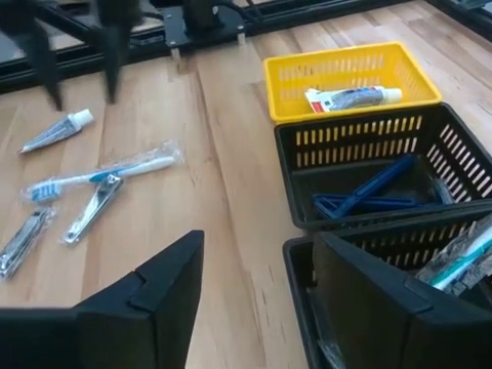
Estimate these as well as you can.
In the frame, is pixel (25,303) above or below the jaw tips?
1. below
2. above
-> 1
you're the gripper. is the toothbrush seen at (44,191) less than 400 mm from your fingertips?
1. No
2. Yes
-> 2
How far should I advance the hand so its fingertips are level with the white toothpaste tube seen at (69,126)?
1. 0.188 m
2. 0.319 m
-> 2
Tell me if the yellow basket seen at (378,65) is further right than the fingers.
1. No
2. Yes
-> 2
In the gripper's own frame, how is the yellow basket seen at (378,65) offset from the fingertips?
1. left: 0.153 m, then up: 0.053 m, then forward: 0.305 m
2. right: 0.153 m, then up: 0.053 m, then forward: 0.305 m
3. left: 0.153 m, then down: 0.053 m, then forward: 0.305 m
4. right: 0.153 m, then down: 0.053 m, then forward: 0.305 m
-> 2
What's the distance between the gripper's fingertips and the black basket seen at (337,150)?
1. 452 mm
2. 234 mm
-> 2
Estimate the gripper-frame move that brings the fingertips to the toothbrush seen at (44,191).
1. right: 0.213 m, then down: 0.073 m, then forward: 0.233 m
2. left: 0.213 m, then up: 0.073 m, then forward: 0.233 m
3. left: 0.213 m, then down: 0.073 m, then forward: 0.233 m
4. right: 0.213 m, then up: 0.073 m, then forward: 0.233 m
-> 3
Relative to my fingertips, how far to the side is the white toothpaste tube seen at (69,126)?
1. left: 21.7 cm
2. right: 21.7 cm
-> 1
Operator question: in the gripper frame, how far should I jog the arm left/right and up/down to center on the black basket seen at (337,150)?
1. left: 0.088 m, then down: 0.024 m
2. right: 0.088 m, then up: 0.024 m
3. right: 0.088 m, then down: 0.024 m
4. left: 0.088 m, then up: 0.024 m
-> 3
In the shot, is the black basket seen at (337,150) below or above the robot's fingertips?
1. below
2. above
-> 2
